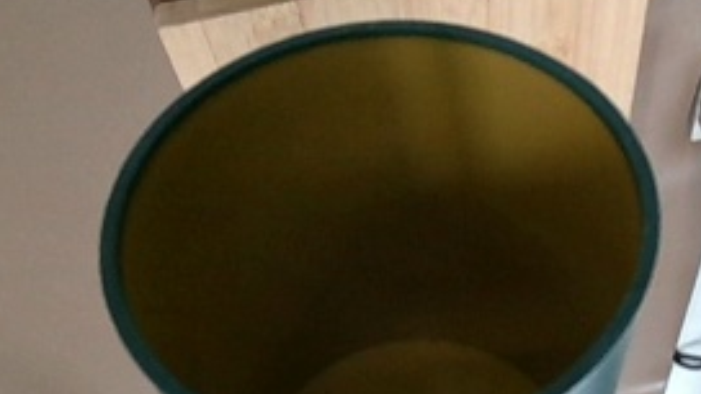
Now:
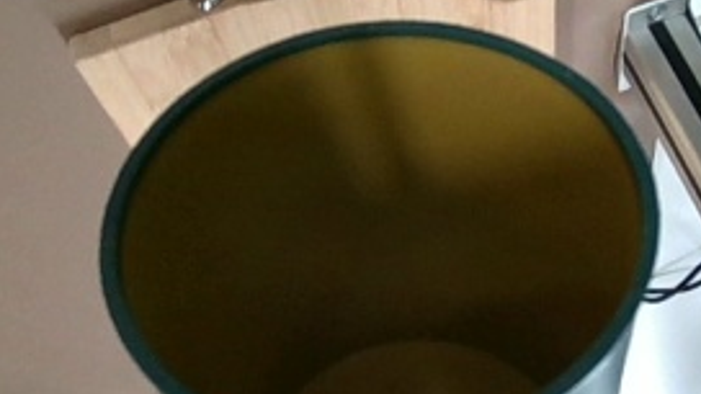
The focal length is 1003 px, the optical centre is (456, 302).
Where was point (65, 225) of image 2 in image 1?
hidden
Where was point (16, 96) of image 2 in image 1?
[94, 58]
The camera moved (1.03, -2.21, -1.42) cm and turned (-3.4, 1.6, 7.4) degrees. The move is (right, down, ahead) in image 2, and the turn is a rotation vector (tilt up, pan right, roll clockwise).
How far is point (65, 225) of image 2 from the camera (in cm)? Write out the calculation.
Same point in image 1: hidden, so can't triangulate
Depth by eye ≈ 58.3 cm
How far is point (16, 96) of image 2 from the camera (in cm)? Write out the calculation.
Same point in image 1: (94, 58)
Lens distortion: small
Corrected for the turn = (94, 58) rotated by (3.4, -1.6, -7.4) degrees = (23, 43)
Parallax in y = 43 - 96 = -53 px
Pixels from centre = 43 - 302 = -259 px
Depth = (focal length * move down - pixels from centre * move ahead) / parallax = (1003 * (-2.21) - (-259) * (-1.42)) / (-53) = (-2216.63 - 367.78) / (-53) = -2584.41 / (-53) = 48.8 cm
